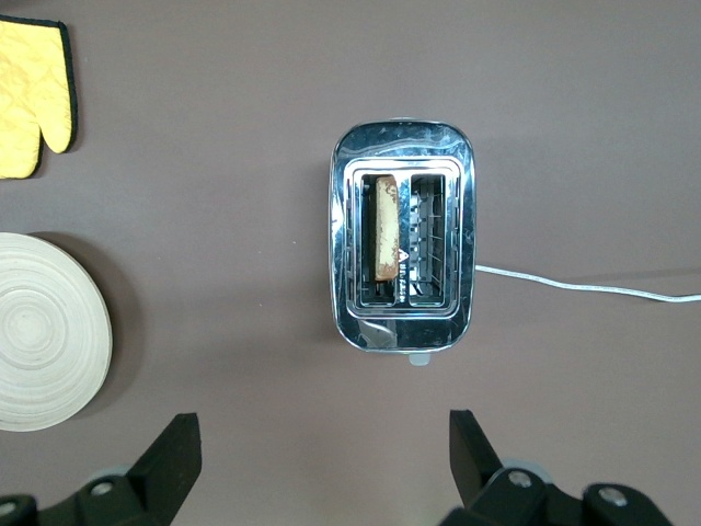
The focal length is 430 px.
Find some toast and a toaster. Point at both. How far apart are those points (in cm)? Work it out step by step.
Toast: pixel (385, 228), depth ≈ 41.6 cm
Toaster: pixel (403, 246), depth ≈ 44.9 cm
Gap in the image plane ≈ 2.7 cm
Depth gap = 44.9 - 41.6 = 3.3 cm
Straight-line distance = √(gap in the image plane² + depth gap²) = √(2.7² + 3.3²) = 4.3 cm
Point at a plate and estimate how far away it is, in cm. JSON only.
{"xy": [44, 329], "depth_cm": 65.0}
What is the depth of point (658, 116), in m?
0.591
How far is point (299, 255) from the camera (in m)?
0.636
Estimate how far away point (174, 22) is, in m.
0.607
